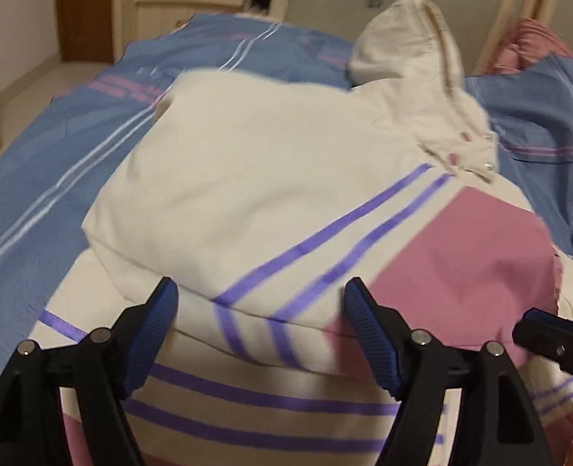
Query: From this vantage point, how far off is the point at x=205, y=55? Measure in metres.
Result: 0.363
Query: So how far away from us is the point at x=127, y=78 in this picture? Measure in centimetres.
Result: 25.7
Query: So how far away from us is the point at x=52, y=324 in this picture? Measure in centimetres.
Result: 10.2
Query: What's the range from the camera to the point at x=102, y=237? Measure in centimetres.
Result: 12.6
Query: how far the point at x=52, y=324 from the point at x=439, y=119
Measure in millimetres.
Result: 407
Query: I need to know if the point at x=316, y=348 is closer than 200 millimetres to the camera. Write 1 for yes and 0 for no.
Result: 1
